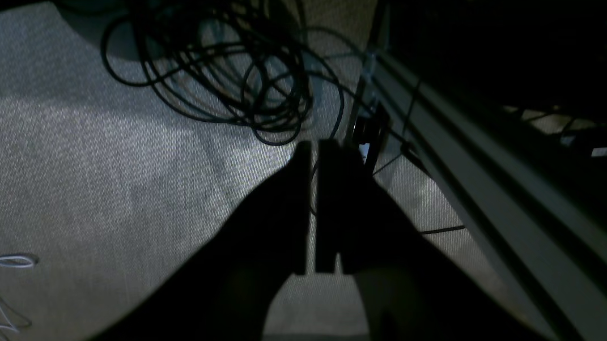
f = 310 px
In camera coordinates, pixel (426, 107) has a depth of 30.5 cm.
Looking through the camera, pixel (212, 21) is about 58.7 cm away.
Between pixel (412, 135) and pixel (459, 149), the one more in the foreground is pixel (459, 149).
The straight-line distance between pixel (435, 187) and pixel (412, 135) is 48.0 cm.
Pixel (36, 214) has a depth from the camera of 82.2 cm.
